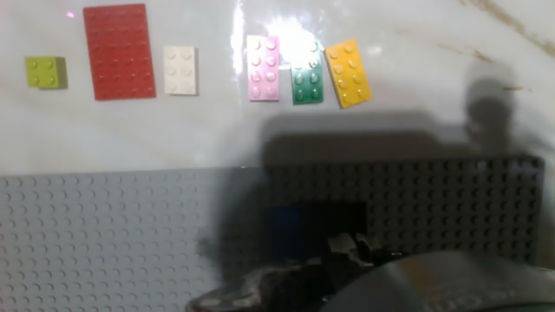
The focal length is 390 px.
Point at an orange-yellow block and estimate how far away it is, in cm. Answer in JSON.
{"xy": [353, 94], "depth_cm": 20.5}
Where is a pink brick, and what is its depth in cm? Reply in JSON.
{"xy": [263, 46], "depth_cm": 20.3}
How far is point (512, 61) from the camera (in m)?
0.209
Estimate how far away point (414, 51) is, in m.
0.208
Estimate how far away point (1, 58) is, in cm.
20.9
